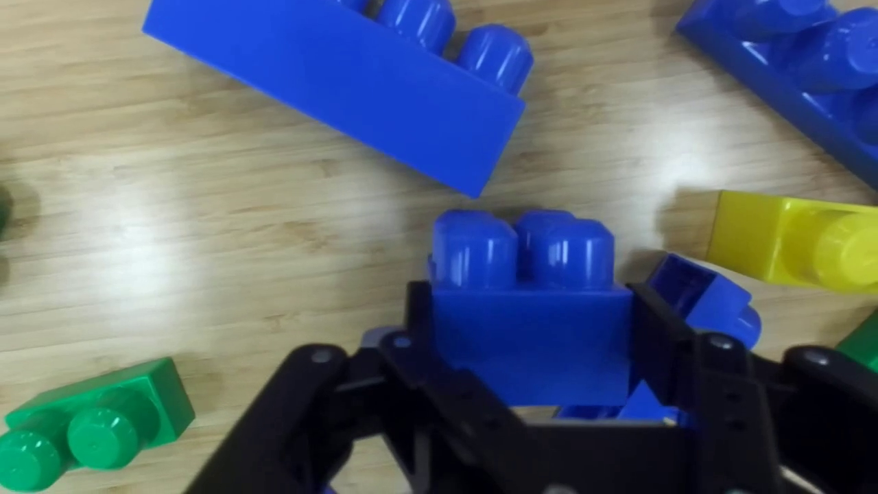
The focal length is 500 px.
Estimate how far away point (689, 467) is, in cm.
8.4
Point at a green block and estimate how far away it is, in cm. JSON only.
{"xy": [117, 414], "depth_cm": 18.4}
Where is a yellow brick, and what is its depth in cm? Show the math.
Pixel: (791, 241)
Edge pixels: (791, 284), (800, 199)
Size in pixels = √((800 - 791)² + (284 - 199)²) = 85 px
True size ≈ 3.1 cm
Depth = focal length · true size / size in pixels = 500 · 3.1 / 85 = 18.2 cm
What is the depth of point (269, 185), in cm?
20.3
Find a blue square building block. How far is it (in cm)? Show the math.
Pixel: (531, 307)
Edge pixels: (433, 308), (630, 308)
Size in pixels = 630 - 433 = 197 px
True size ≈ 5.9 cm
Depth = focal length · true size / size in pixels = 500 · 5.9 / 197 = 15.0 cm
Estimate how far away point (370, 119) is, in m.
0.17
